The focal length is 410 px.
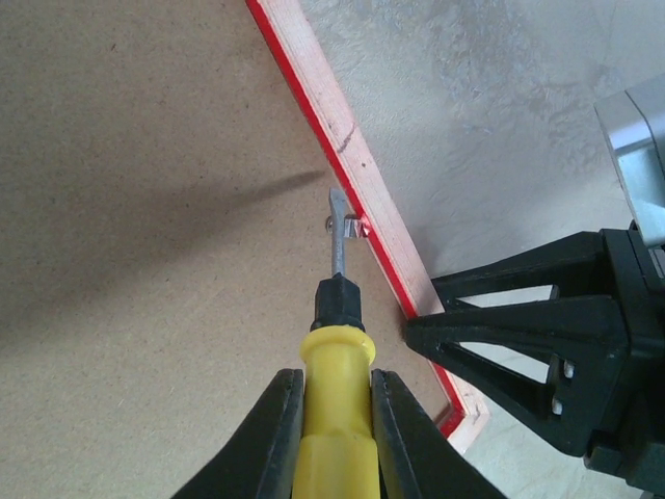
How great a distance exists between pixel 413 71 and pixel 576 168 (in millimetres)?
156

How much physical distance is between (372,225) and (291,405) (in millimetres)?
106

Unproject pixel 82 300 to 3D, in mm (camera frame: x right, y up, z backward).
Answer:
(-75, -15, -120)

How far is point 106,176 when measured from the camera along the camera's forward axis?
122 millimetres

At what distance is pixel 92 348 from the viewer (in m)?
0.122

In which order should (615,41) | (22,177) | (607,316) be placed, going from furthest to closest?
(615,41) > (607,316) > (22,177)

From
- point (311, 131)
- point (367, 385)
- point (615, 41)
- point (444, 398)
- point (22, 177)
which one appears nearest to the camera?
point (367, 385)

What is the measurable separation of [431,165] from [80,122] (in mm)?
152

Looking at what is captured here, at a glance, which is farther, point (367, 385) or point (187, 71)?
point (187, 71)

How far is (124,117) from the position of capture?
4.90 inches

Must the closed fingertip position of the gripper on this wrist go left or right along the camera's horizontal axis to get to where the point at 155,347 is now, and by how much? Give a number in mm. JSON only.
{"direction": "left", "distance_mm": 59}

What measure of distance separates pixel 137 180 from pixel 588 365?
15.8 centimetres

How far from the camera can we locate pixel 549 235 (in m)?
0.265

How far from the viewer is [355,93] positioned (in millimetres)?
180

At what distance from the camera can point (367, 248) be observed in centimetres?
17.4

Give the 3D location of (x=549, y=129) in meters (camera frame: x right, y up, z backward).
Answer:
(0.139, 0.079, -0.260)

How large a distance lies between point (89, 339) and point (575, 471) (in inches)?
13.21

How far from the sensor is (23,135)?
112mm

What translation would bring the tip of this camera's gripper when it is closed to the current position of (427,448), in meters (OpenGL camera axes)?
(0.012, 0.005, 0.037)

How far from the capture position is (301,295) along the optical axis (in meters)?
0.159

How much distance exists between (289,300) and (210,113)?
0.240ft

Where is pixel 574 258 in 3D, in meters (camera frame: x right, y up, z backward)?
(0.098, -0.003, -0.165)

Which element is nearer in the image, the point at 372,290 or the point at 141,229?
the point at 141,229

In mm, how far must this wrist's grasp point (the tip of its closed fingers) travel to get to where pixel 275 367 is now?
64

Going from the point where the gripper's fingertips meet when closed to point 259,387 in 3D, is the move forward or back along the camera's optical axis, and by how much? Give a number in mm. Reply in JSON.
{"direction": "forward", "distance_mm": 55}

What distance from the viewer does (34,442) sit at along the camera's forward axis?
0.115 m

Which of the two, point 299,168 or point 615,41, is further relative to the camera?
point 615,41
